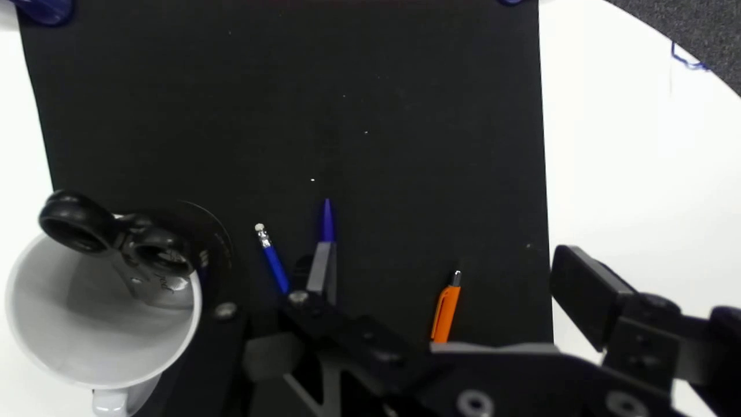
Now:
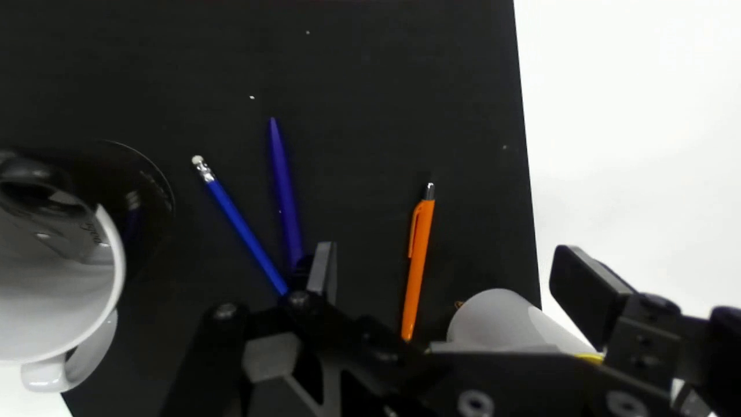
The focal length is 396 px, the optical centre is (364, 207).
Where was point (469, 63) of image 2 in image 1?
[501, 170]
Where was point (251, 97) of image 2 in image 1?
[312, 180]
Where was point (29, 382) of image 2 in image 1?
[96, 406]
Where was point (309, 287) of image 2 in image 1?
on the gripper
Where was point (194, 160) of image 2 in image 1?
[257, 227]
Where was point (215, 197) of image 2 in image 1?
[268, 261]
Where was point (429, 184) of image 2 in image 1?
[457, 271]
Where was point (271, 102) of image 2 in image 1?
[328, 186]
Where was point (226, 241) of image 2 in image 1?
[270, 301]
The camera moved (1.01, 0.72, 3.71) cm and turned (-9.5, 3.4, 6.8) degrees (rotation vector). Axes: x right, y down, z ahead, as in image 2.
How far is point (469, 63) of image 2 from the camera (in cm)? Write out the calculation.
Match in image 1: (501, 170)
Lens distortion: small
Corrected for the turn = (501, 170) rotated by (9.5, -3.4, -6.8) degrees = (470, 89)
Shift in y = 89 - 63 = 26 px
Pixels from centre = 89 - 207 = -118 px
Depth = (focal length × move down - pixels from centre × move ahead) / shift = (396 × 0.72 - (-118) × 3.71) / 26 = (285.12 - (-437.78)) / 26 = 722.9 / 26 = 27.8 cm
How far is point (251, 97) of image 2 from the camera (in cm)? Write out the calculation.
Match in image 1: (312, 180)
Lens distortion: small
Corrected for the turn = (312, 180) rotated by (9.5, -3.4, -6.8) degrees = (279, 120)
Shift in x = 279 - 251 = 28 px
Pixels from centre = 279 - 364 = -85 px
Depth = (focal length × move right - pixels from centre × move ahead) / shift = (396 × 1.01 - (-85) × 3.71) / 28 = (399.96 - (-315.35)) / 28 = 715.31 / 28 = 25.5 cm
